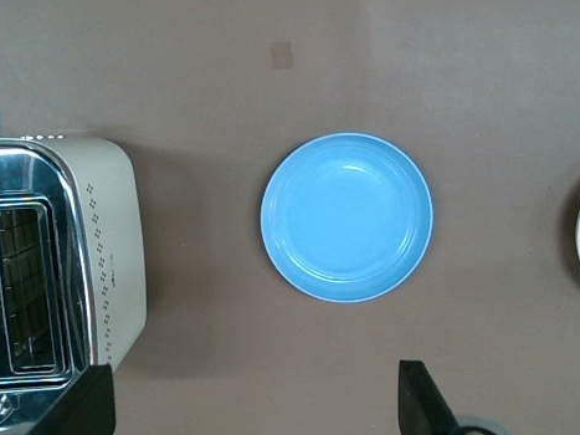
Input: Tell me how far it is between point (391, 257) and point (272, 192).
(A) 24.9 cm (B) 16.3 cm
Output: (B) 16.3 cm
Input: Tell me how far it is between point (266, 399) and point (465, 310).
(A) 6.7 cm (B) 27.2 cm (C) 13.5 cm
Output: (B) 27.2 cm
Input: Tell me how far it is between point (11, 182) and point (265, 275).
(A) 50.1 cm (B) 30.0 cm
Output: (B) 30.0 cm
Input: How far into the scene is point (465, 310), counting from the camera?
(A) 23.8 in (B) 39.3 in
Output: (A) 23.8 in
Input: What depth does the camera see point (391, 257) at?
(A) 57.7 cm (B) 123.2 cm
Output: (A) 57.7 cm
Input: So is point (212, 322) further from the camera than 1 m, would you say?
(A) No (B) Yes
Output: (A) No
